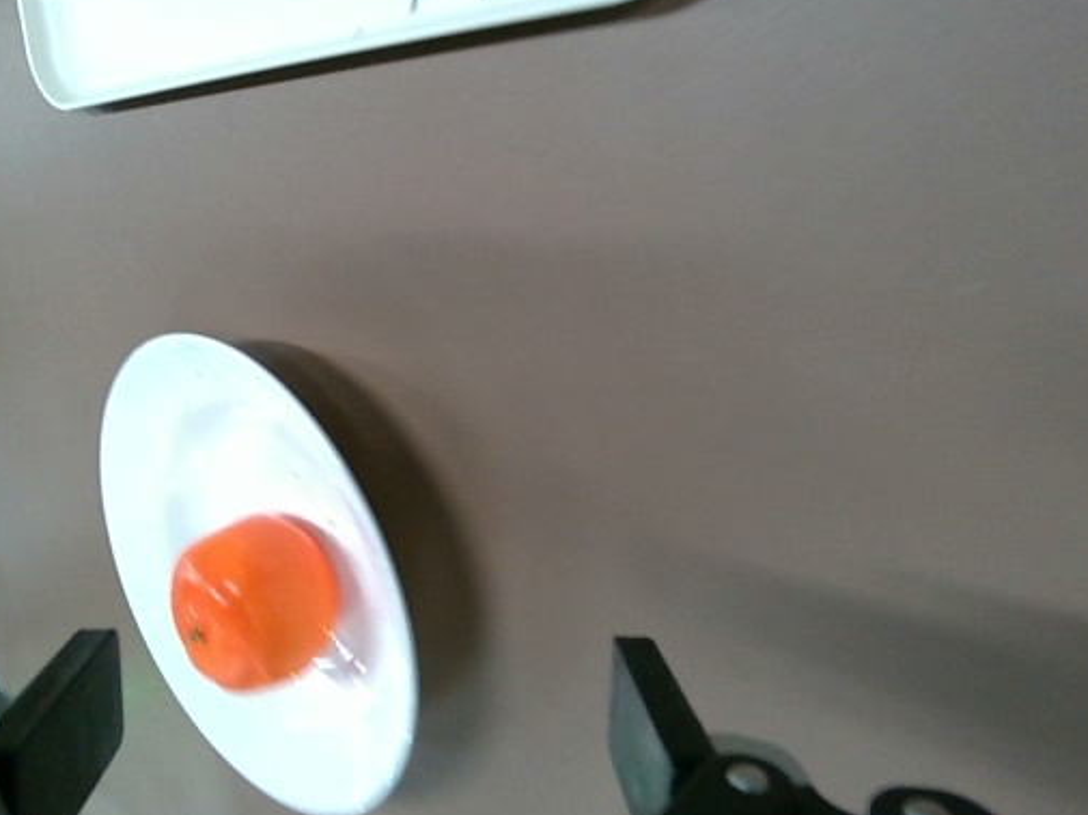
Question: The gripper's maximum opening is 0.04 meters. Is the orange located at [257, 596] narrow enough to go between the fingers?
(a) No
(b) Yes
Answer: a

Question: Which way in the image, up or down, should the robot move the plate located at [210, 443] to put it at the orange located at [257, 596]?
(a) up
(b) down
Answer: b

